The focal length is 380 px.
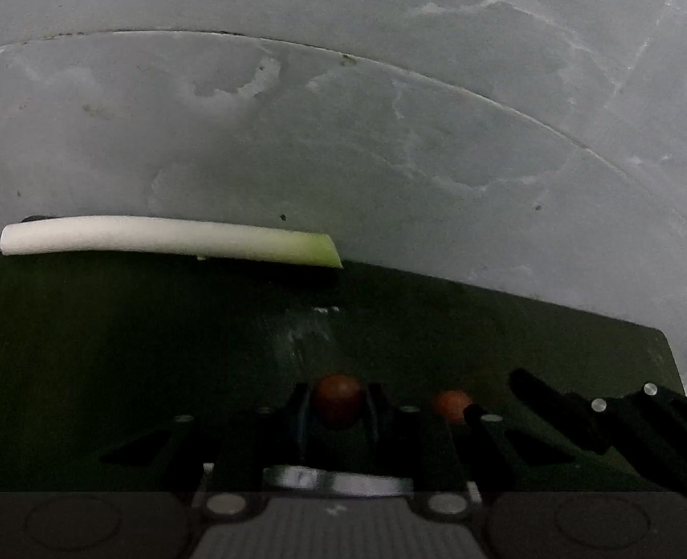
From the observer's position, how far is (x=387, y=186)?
0.225 meters

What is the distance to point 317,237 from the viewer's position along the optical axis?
0.802 feet

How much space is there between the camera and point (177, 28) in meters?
0.138

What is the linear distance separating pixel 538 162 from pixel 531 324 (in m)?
0.142

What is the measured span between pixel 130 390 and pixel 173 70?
16.9 centimetres

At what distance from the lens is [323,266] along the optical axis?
26.2cm

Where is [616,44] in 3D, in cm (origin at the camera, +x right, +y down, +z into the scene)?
(14.2, -12.7, 13.1)

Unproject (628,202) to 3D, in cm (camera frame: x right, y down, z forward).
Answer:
(21.4, -6.1, 22.3)

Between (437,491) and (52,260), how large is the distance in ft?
0.858

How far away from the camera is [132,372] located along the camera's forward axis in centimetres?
18.3

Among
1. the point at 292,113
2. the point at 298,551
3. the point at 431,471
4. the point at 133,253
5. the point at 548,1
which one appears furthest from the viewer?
the point at 133,253

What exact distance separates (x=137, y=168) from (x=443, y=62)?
0.184 m

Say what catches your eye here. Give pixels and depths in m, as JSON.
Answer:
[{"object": "small red round fruit", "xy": [336, 401], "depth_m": 0.138}, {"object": "dark tabletop", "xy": [130, 358], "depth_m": 0.187}, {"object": "white-and-green leek stalk", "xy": [166, 238], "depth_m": 0.222}]

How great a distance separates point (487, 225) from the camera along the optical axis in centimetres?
25.2

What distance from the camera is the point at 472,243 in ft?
0.870

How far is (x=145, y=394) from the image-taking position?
17.9cm

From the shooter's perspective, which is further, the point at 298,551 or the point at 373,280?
the point at 373,280

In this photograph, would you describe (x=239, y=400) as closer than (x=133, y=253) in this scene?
Yes
